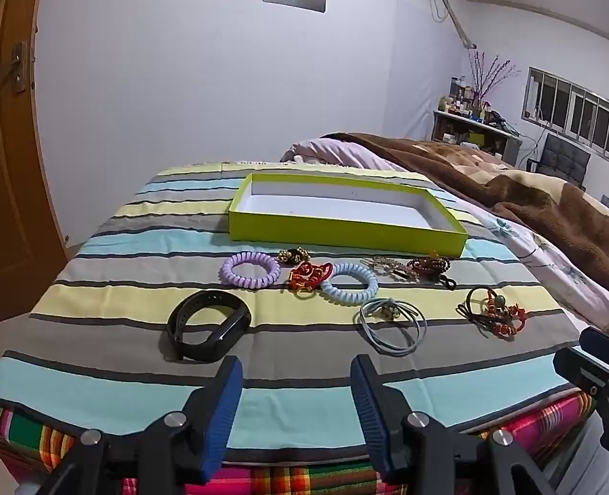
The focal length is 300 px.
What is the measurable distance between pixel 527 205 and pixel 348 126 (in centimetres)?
133.0

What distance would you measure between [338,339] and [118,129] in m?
1.306

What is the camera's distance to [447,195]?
0.538 meters

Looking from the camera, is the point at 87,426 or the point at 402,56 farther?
the point at 402,56

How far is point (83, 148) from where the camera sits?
96.4 cm

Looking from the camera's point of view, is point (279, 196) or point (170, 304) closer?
point (170, 304)

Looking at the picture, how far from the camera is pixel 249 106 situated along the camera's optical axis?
1.345 m

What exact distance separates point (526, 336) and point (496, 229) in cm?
40.3

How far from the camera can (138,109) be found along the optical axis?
1041 millimetres

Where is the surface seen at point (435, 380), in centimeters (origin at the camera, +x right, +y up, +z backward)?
(9.1, -8.8, -17.3)

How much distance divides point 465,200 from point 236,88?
3.714 ft

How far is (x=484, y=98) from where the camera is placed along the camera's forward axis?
2.110 metres

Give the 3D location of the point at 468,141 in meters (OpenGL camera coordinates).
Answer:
(1.440, 0.982, -2.216)

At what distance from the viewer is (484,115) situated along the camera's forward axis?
82.46 inches

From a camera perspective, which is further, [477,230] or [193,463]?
[477,230]

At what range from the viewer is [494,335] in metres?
0.216

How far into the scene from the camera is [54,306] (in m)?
0.199
